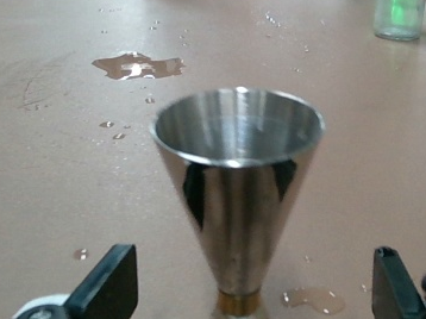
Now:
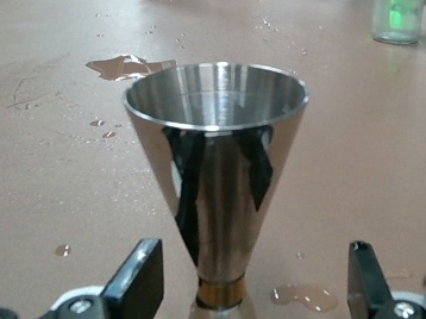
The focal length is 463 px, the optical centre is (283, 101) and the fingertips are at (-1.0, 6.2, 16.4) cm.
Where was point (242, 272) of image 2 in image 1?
[259, 284]
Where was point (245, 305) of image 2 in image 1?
[261, 313]
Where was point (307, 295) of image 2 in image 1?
[315, 298]
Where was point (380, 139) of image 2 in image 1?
[383, 139]
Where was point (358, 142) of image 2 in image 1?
[362, 142]
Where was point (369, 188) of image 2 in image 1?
[372, 189]
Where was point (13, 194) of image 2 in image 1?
[29, 198]
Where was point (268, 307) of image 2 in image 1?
[278, 310]
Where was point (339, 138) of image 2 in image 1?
[343, 138]
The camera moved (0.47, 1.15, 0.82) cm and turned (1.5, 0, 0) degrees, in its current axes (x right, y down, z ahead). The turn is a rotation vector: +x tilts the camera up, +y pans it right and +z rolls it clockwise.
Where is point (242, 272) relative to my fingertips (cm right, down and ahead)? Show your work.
In image 1: (259, 284)
Lens distortion: small
Corrected for the turn = (259, 284) rotated by (-1.5, 0, 0) degrees = (259, 298)
Disparity in y = 298 - 272 = 26 px
Pixels from centre = 298 - 101 = 197 px
Depth = (focal length * move down - pixels from centre * move ahead) / disparity = (463 * 1.15 - 197 * 0.82) / 26 = (532.45 - 161.54) / 26 = 370.91 / 26 = 14.3 cm
Right of the camera = (x - centre x) * depth / focal length = (242 - 283) * 14.3 / 463 = -1.3 cm
Down from the camera = (y - centre y) * depth / focal length = (272 - 101) * 14.3 / 463 = 5.3 cm
Offset = (right, down, depth) - fingertips = (-1.3, 5.3, 14.3) - (-1.0, 6.2, 16.4) = (-0.3, -0.9, -2.1) cm
If I closed now, would that point be between the fingertips? maybe
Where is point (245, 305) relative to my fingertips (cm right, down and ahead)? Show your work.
In image 1: (261, 313)
Lens distortion: small
Corrected for the turn = (261, 313) rotated by (-1.5, 0, 0) degrees = (261, 328)
Disparity in y = 328 - 305 = 23 px
Pixels from centre = 328 - 101 = 227 px
Depth = (focal length * move down - pixels from centre * move ahead) / disparity = (463 * 1.15 - 227 * 0.82) / 23 = (532.45 - 186.14) / 23 = 346.31 / 23 = 15.1 cm
Right of the camera = (x - centre x) * depth / focal length = (245 - 283) * 15.1 / 463 = -1.2 cm
Down from the camera = (y - centre y) * depth / focal length = (305 - 101) * 15.1 / 463 = 6.7 cm
Offset = (right, down, depth) - fingertips = (-1.2, 6.7, 15.1) - (-1.0, 6.2, 16.4) = (-0.2, 0.5, -1.3) cm
If I closed now, would that point be between the fingertips? yes
